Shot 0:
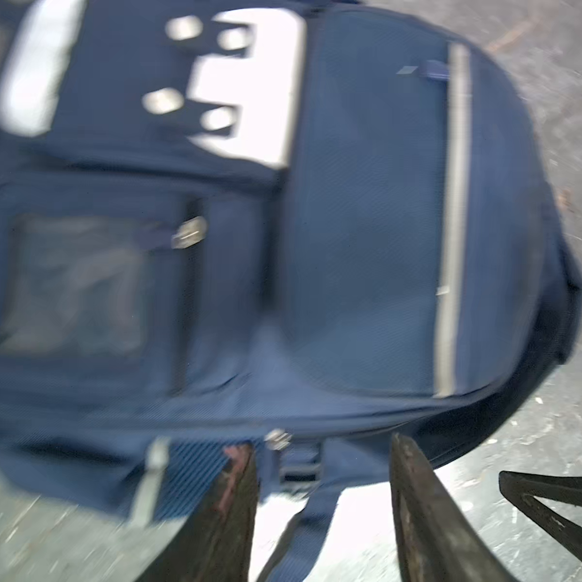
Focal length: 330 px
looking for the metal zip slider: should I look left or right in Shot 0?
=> left
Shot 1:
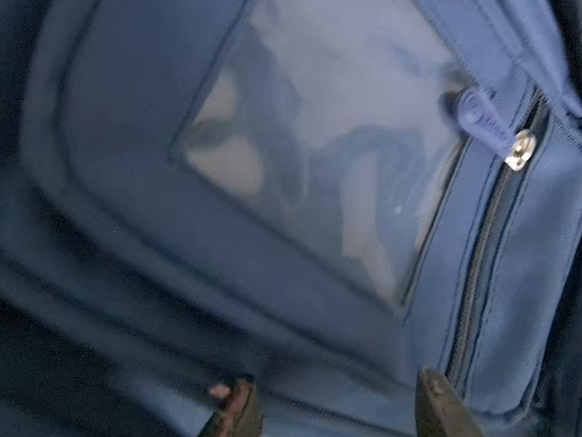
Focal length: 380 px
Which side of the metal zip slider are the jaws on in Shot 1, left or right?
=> left
